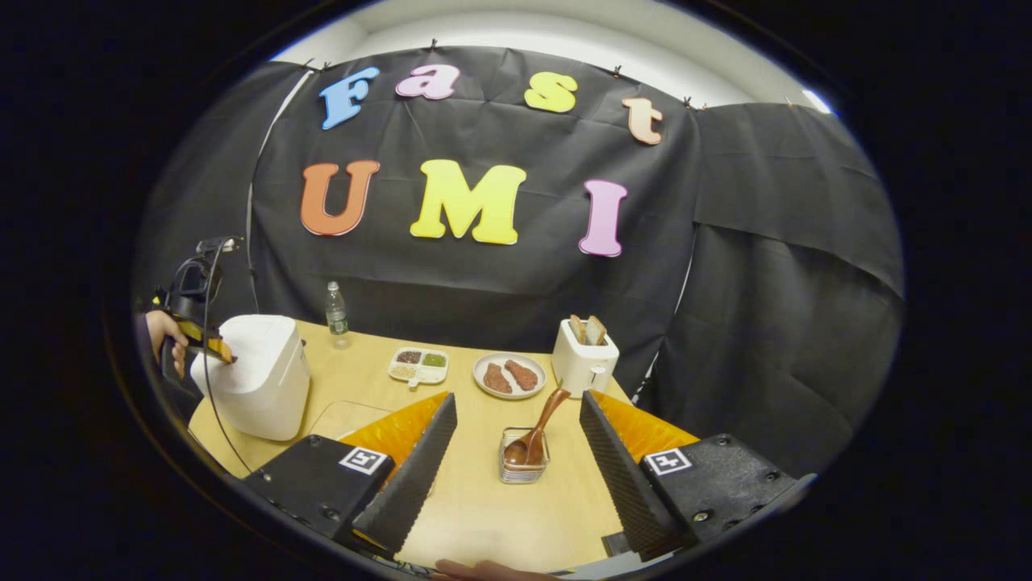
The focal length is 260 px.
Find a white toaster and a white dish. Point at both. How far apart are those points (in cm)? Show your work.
White toaster: at (582, 361), depth ≈ 58.4 cm
White dish: at (496, 357), depth ≈ 76.1 cm
Offset in the image plane ≈ 22.1 cm
Depth offset = 76.1 - 58.4 = 17.7 cm
Distance = √(offset in the image plane² + depth offset²) = √(22.1² + 17.7²) = 28.3 cm
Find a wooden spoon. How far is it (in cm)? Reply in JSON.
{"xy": [525, 453], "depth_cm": 35.3}
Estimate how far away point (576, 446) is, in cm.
45.8
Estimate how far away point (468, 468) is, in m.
0.375
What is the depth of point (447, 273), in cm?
85.0
